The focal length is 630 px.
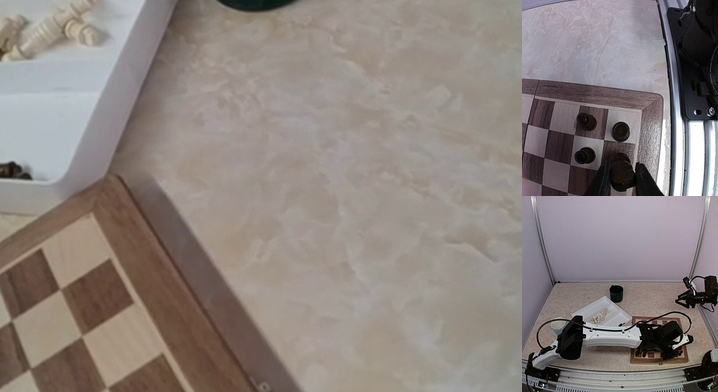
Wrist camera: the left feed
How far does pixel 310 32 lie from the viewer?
16.35 inches

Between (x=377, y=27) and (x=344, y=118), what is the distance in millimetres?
80

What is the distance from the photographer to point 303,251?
12.72 inches

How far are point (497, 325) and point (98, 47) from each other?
1.084 ft

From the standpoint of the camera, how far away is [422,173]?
0.334 m

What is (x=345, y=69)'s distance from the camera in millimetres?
389

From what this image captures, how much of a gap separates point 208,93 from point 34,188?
0.128 m

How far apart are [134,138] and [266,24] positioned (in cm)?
12.3

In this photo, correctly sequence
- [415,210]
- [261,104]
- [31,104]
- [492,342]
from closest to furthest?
[492,342], [415,210], [261,104], [31,104]

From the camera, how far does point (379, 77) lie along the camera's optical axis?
1.245 feet

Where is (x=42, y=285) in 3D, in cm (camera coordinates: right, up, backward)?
(-11.2, -4.7, -31.2)

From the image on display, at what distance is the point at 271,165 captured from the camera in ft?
1.175

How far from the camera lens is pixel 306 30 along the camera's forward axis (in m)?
0.417

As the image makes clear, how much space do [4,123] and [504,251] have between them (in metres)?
0.335

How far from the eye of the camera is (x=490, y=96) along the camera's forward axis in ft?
1.162

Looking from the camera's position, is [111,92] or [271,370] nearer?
[271,370]

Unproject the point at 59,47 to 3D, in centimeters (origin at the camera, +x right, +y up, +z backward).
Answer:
(-15.4, 11.2, -45.8)

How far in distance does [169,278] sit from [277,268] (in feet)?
0.183

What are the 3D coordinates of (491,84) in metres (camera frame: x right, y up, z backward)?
(0.137, 0.065, -0.359)

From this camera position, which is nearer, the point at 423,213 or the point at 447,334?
the point at 447,334

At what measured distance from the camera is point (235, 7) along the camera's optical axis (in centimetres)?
44.0

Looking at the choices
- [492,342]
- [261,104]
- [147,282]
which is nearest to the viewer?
[492,342]

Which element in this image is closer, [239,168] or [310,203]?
[310,203]
